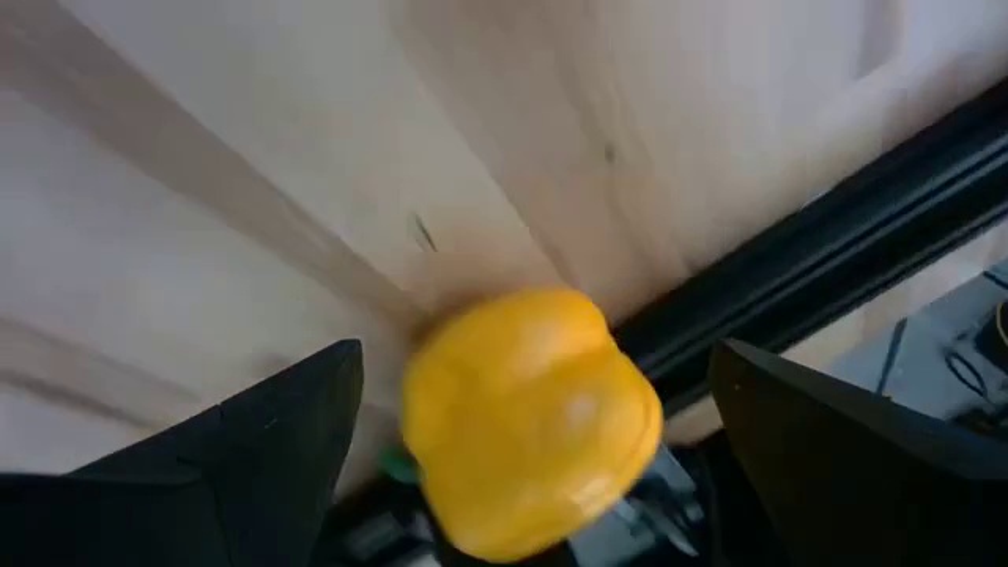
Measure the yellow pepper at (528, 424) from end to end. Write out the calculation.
Physical span ≈ 7.5 cm
Edges: (463, 311), (585, 524)
Span in the image = √((585 - 463)² + (524 - 311)²) = 245 px
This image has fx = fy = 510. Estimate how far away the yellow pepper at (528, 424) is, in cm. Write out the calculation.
Distance from the camera = focal length · physical span / span in the image = 510 · 7.5 / 245 = 15.6 cm
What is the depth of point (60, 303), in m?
0.131
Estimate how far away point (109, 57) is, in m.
0.102
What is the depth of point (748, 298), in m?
0.217
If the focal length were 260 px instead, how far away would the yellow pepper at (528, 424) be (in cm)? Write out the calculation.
Distance from the camera = focal length · physical span / span in the image = 260 · 7.5 / 245 = 8.0 cm
